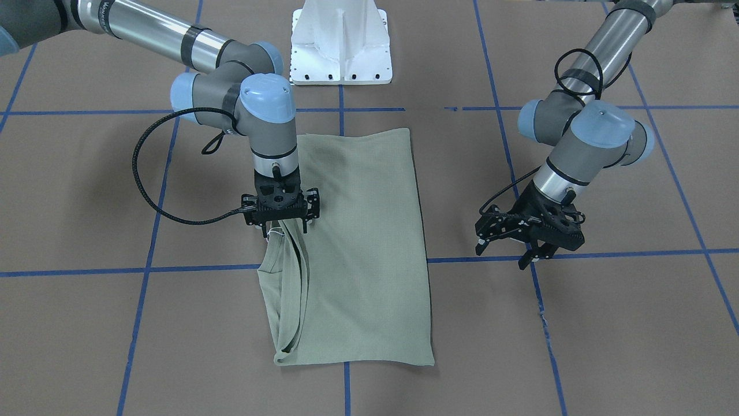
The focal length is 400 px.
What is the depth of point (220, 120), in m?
0.605
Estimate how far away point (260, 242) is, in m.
0.843
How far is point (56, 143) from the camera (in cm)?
92.3
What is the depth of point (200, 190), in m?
0.886
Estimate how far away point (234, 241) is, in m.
0.843
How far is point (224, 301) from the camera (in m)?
0.791
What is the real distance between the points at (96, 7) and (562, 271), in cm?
102.5
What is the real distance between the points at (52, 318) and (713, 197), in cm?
144.8
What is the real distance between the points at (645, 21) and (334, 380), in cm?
87.6
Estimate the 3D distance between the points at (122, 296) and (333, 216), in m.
0.445
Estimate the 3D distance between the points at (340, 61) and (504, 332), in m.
0.729
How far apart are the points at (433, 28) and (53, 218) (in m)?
1.044
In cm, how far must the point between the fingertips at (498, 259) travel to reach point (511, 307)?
12.1
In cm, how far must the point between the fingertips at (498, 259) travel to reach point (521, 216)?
12.4
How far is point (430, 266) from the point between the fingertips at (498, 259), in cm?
14.2
